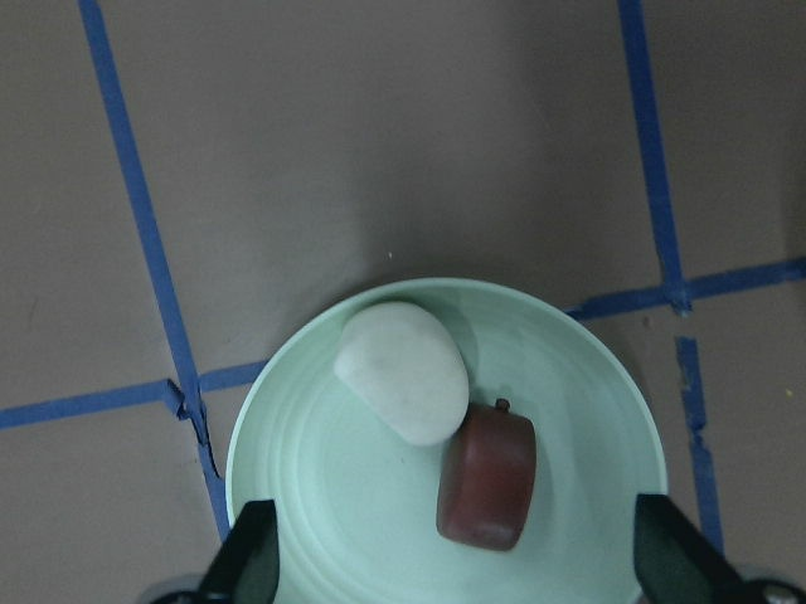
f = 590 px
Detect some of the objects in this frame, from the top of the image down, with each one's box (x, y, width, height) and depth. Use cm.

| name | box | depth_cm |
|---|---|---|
| light green plate | [227, 278, 439, 326] | 29.0 |
| white toy | [334, 302, 134, 143] | 24.2 |
| dark red toy | [437, 399, 99, 151] | 24.3 |

